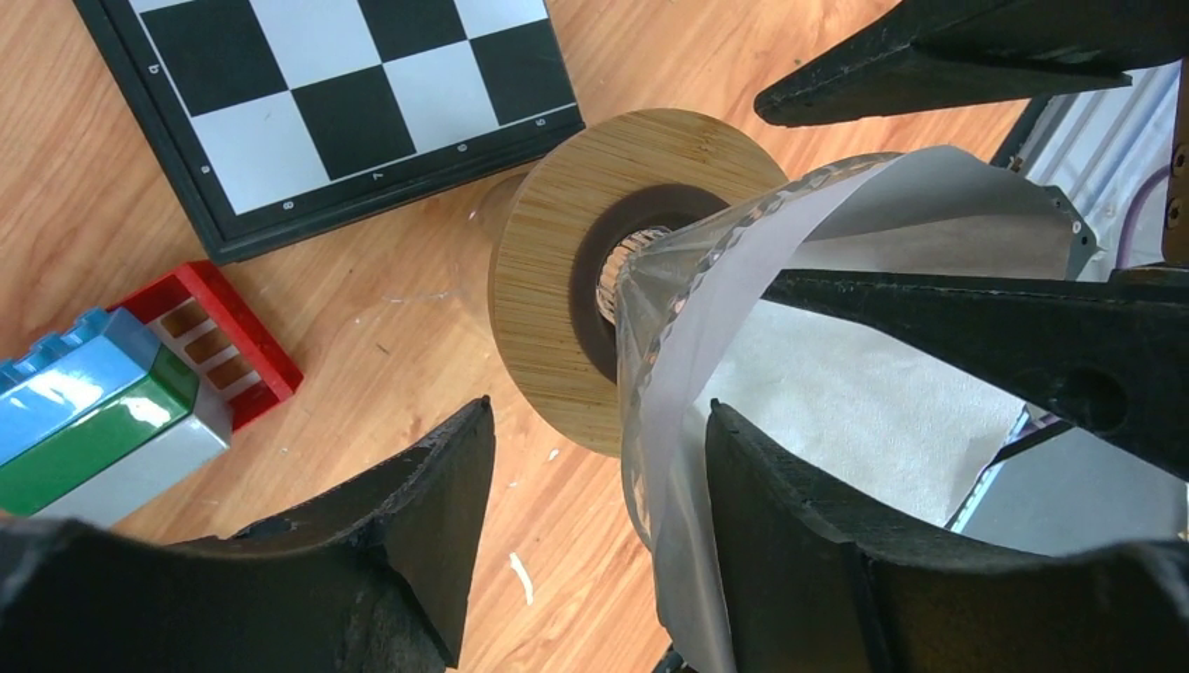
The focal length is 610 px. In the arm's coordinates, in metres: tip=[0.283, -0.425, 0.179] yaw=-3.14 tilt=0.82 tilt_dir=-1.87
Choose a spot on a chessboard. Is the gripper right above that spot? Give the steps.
Chessboard: pixel (324, 108)
Where the gripper would land: (578, 397)
Offset right in the image ≈ -0.073 m
Offset up in the image ≈ 0.094 m
Image right, in the arm's axes = (cos(yaw), sin(yaw)) = (cos(-3.14), sin(-3.14)) = (-1.000, -0.002)
Image up, in the arm's axes = (-sin(yaw), cos(yaw)) = (0.002, -1.000)
Move = offset right × image right + offset up × image up = -0.073 × (-1.000, -0.002) + 0.094 × (0.002, -1.000) = (0.073, -0.094) m
Goal = tip + move = (0.283, -0.425) + (0.073, -0.094) = (0.356, -0.519) m
Length of the move = √(0.073² + (-0.094)²) = 0.119 m
Lined up (within 0.02 m)? 0.119 ≥ 0.02, so no
